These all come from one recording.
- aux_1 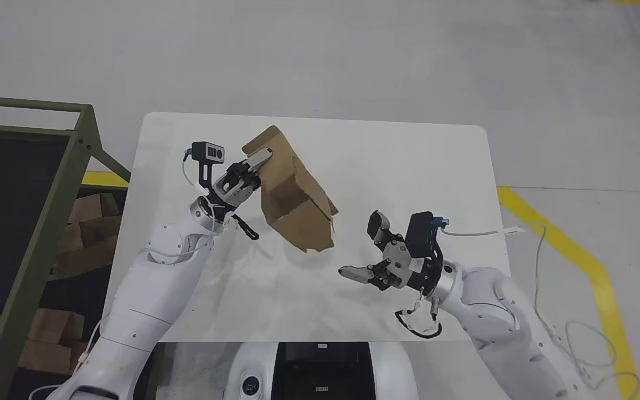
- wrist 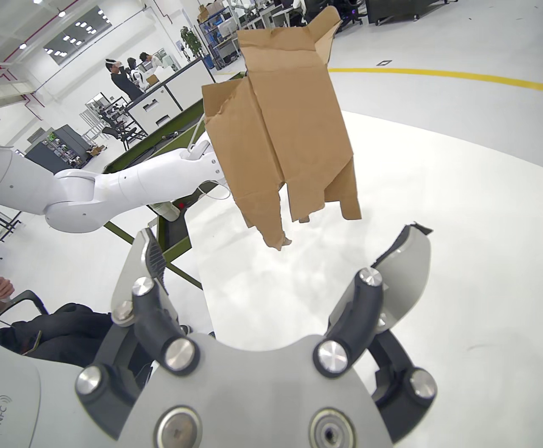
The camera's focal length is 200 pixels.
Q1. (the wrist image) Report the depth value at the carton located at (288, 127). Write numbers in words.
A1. Fifteen centimetres

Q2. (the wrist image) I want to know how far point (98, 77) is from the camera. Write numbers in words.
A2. Four hundred forty-three centimetres

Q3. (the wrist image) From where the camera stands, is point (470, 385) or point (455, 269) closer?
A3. Point (470, 385)

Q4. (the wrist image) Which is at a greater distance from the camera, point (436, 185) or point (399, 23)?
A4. Point (399, 23)

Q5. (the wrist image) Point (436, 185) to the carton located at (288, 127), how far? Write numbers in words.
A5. Thirty-four centimetres

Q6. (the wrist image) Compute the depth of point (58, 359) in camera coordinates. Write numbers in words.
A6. Sixty-two centimetres

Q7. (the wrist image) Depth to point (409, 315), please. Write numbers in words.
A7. Twenty-five centimetres

